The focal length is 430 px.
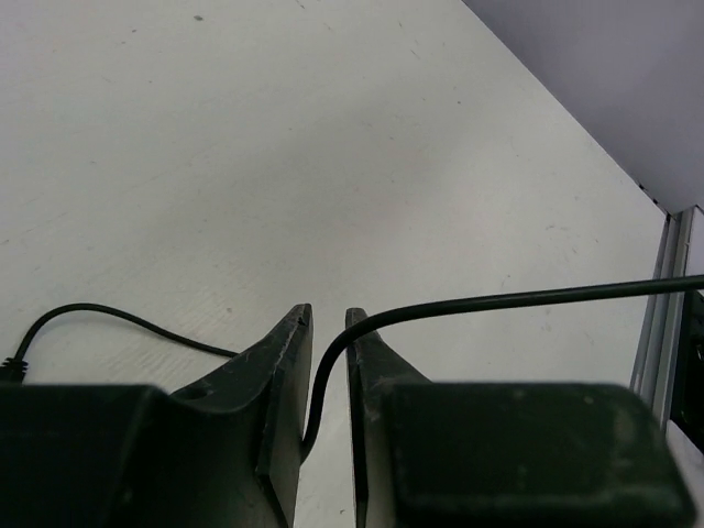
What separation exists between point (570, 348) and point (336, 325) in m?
0.23

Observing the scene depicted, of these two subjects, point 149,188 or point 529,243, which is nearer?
point 149,188

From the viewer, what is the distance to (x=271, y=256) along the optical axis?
276 millimetres

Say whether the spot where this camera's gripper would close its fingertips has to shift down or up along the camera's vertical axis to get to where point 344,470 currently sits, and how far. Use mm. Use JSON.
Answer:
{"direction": "down", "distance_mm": 96}

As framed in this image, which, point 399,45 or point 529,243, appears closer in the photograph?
point 529,243

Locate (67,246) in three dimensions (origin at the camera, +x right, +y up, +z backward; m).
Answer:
(-0.143, 0.011, -0.222)

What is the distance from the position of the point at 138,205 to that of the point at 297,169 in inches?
4.50

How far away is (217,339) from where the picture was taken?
0.24 m

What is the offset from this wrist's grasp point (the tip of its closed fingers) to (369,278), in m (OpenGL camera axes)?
(0.023, 0.009, -0.155)

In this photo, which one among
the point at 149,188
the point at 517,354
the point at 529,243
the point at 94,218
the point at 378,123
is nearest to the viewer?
the point at 94,218

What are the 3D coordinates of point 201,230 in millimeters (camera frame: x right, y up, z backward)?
(-86, 23, -261)

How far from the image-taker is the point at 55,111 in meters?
0.25

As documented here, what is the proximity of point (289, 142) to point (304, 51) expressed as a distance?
0.11 meters

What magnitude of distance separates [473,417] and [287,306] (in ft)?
0.78

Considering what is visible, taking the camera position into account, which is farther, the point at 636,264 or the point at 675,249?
the point at 675,249

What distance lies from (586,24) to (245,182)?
550 mm

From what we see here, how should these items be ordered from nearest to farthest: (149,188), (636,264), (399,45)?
(149,188) < (399,45) < (636,264)

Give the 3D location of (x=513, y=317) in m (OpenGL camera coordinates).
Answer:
(0.141, -0.041, -0.357)

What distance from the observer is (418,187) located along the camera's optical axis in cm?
37.1

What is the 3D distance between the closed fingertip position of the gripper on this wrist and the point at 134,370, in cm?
12.2

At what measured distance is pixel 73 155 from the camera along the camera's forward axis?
243mm

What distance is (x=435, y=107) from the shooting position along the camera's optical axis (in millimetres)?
435

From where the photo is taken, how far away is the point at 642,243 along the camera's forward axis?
0.52 meters

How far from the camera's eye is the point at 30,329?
19.8 centimetres

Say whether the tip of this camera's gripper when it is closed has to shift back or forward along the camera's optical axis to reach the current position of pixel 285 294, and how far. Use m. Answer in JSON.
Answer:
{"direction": "forward", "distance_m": 0.120}

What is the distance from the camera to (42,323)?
0.20 metres

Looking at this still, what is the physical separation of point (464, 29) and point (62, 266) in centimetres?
53.1
